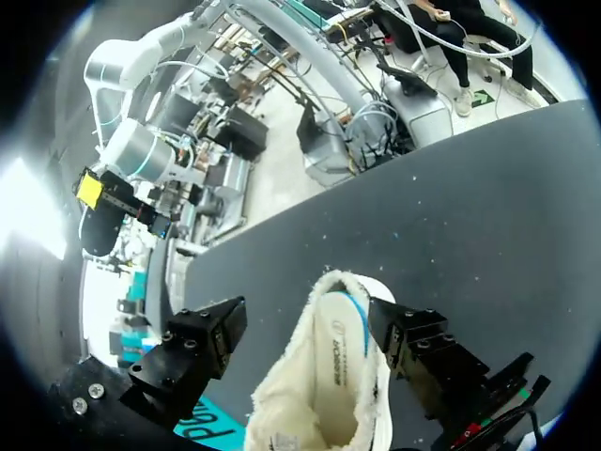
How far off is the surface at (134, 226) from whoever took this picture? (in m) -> Close to 2.697 meters.
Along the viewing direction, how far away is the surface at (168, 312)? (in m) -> Close to 0.889 meters.
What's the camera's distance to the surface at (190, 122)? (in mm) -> It's about 1596 millimeters away.
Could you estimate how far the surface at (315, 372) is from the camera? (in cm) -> 14.1 centimeters.
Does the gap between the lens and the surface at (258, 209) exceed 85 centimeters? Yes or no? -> yes
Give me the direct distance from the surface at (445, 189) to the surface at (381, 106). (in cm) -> About 86.1 centimeters, straight-line.
